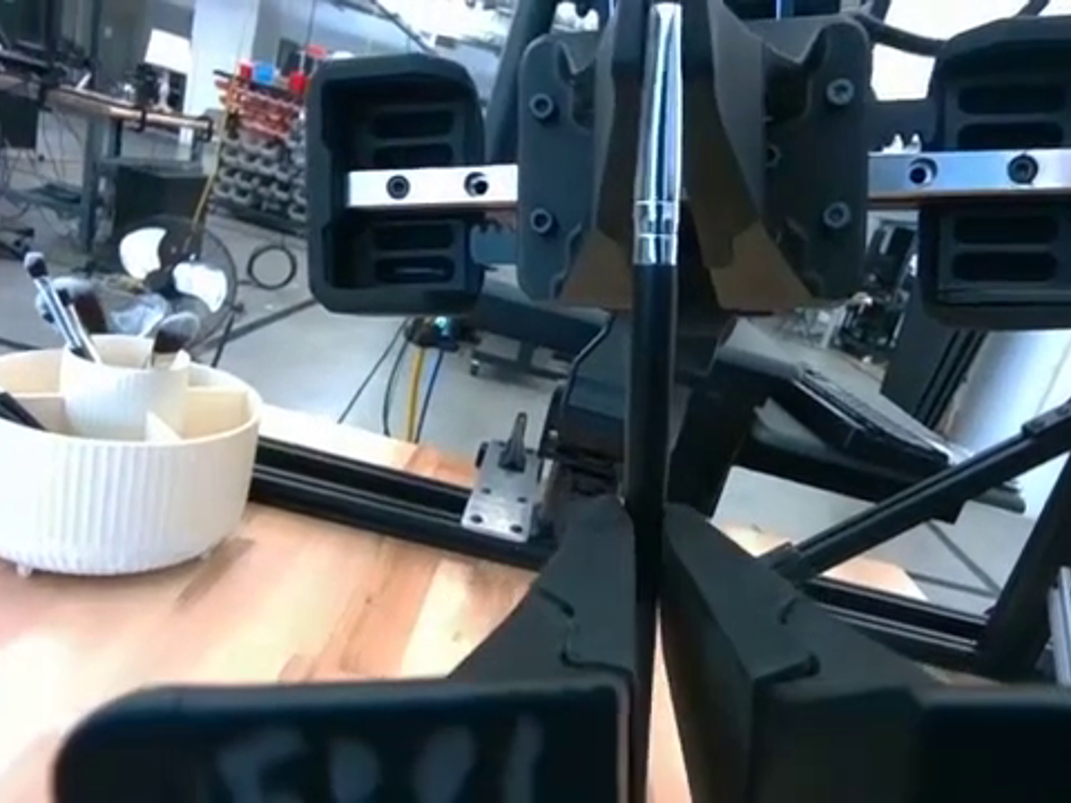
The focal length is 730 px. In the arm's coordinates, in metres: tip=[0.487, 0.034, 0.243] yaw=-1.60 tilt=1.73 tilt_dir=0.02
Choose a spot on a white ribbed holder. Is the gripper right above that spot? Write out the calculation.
White ribbed holder: pixel (108, 456)
Going straight down, the gripper lands: below the picture
Offset right in the picture ≈ -0.232 m
Offset up in the picture ≈ 0.244 m
Picture right, in the arm's axes = (cos(yaw), sin(yaw)) = (cos(-1.60), sin(-1.60)) = (-0.029, -1.000)
Picture up, in the arm's axes = (-sin(yaw), cos(yaw)) = (1.000, -0.029)
Move = offset right × picture right + offset up × picture up = -0.232 × (-0.029, -1.000) + 0.244 × (1.000, -0.029) = (0.251, 0.225) m
Goal = tip + move = (0.487, 0.034) + (0.251, 0.225) = (0.738, 0.259) m
Length of the move = √(0.251² + 0.225²) = 0.337 m
Lined up (within 0.02 m)? 0.337 ≥ 0.02, so no
